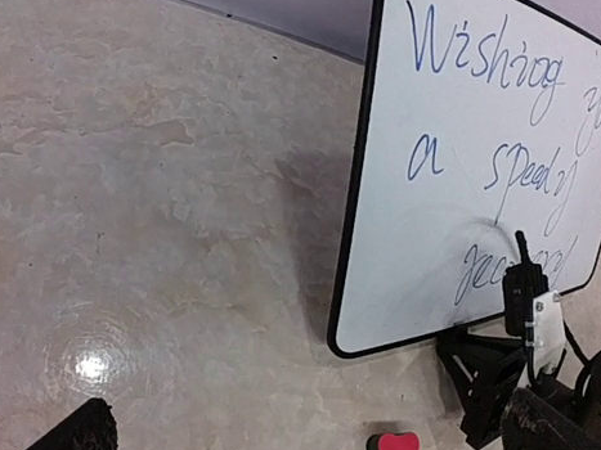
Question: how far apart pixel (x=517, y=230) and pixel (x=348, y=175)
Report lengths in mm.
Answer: Around 177 millimeters

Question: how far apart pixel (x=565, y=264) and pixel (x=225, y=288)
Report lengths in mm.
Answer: Around 356 millimeters

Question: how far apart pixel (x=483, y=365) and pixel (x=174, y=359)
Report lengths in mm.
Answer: Around 237 millimeters

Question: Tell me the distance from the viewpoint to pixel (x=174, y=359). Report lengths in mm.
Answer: Around 305 millimeters

